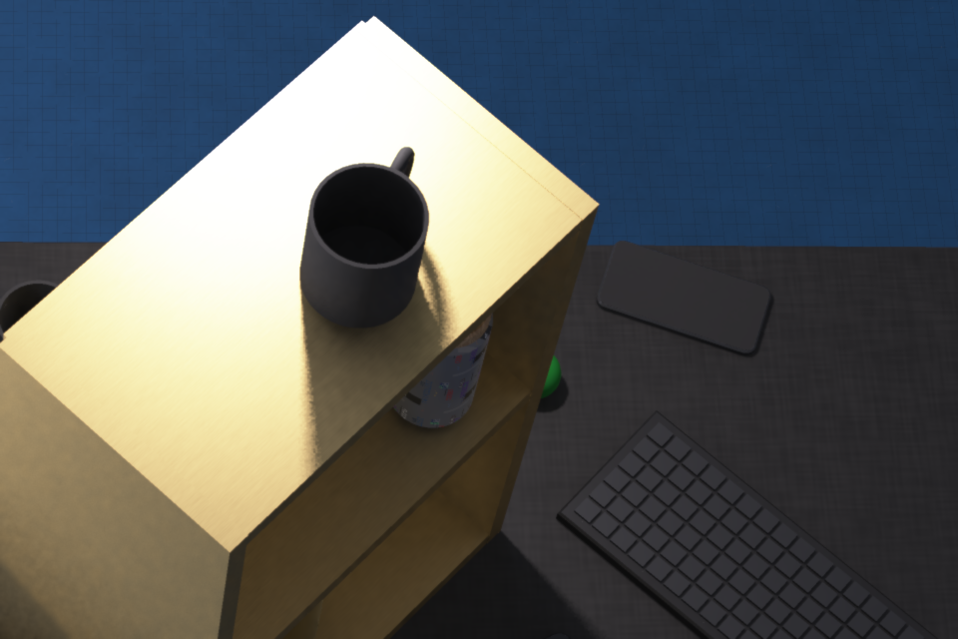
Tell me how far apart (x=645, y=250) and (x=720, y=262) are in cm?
6.8

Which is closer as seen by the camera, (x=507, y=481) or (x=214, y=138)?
(x=507, y=481)

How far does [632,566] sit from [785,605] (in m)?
0.13

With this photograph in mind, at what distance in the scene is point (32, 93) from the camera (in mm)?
4156

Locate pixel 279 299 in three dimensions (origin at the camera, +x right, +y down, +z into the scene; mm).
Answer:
(-133, -14, 2420)

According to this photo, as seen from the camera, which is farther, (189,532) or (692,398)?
(692,398)

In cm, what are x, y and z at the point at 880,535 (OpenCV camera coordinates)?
(33.3, 17.9, 300.1)

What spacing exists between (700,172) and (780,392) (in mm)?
1185

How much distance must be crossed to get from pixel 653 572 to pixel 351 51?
62.3 cm

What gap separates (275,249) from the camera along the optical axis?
243.7 centimetres

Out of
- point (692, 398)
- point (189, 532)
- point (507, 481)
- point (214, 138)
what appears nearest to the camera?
point (189, 532)

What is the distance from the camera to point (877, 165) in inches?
167.20

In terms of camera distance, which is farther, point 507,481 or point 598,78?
point 598,78

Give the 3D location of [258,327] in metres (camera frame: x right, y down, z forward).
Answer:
(-0.146, 0.006, 2.408)

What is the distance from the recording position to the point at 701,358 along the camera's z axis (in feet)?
10.03

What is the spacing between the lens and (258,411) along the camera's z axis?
237.9 centimetres

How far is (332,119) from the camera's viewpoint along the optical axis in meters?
2.49

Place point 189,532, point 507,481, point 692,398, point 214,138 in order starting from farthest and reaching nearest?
point 214,138
point 692,398
point 507,481
point 189,532

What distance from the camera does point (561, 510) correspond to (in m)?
2.96

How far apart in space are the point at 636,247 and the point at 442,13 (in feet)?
4.04

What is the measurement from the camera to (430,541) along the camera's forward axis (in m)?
2.93

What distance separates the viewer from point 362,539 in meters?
2.63

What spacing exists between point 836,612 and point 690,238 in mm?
1271
